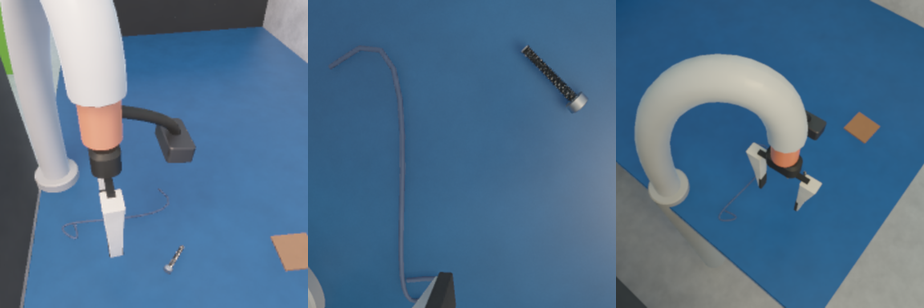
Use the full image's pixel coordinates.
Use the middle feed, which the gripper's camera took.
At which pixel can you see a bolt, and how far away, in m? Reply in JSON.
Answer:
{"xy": [558, 83], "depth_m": 0.205}

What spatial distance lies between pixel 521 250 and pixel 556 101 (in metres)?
0.114

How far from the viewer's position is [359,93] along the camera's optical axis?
9.37 inches

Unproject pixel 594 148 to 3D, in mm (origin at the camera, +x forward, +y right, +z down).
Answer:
(219, 92, -4)

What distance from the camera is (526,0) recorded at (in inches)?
8.08

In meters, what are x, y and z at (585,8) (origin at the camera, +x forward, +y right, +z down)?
(0.199, 0.082, -0.100)

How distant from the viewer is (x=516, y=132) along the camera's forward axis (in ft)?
0.740

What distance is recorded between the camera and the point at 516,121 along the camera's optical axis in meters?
0.224

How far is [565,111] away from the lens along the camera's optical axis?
21.7cm

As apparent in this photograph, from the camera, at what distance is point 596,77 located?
20.8 cm

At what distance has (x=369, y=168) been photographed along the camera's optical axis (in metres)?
0.249

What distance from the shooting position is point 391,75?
0.231m
